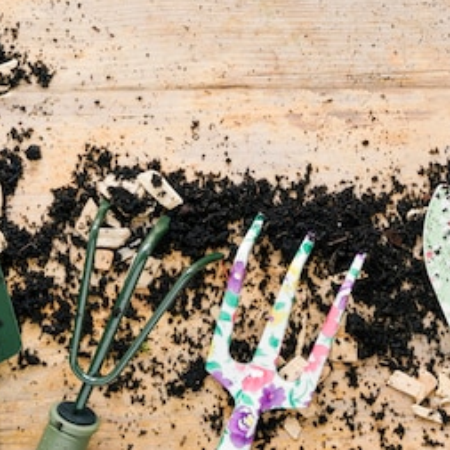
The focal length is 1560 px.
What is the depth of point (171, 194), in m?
0.96
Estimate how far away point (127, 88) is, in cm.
98.0
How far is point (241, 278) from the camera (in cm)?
95.2
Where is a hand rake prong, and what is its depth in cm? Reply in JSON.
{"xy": [232, 297], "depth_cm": 95.2}
